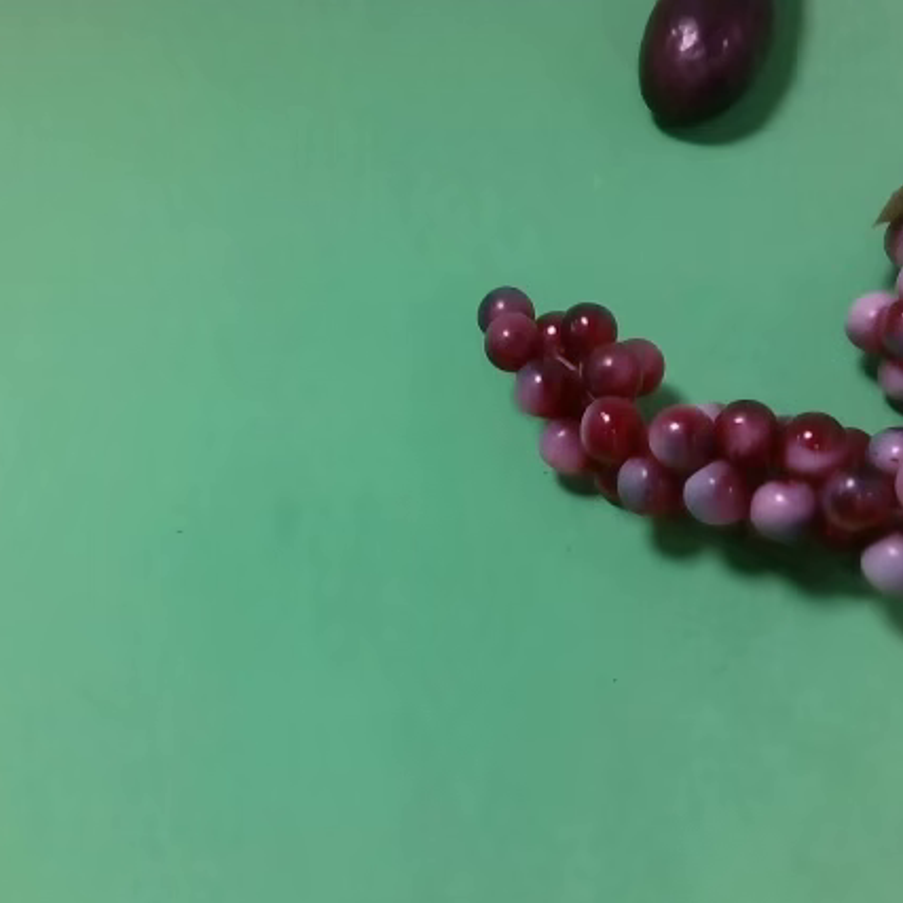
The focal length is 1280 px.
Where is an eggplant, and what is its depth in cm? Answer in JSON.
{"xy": [703, 53], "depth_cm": 42.4}
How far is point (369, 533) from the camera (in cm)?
35.9
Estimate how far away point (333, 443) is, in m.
0.380
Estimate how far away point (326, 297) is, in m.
0.417
